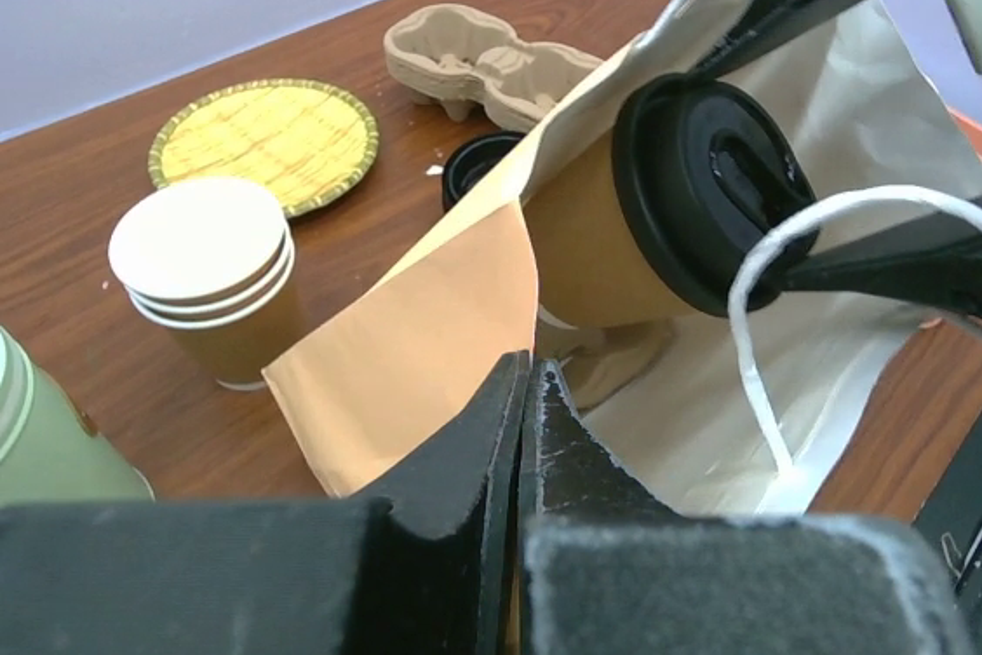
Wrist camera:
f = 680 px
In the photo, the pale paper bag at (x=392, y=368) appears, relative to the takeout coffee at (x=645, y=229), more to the left.
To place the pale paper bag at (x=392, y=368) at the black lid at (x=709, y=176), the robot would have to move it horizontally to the right in the image.
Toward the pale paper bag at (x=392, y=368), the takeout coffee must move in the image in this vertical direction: down.
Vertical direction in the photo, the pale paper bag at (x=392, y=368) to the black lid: up.
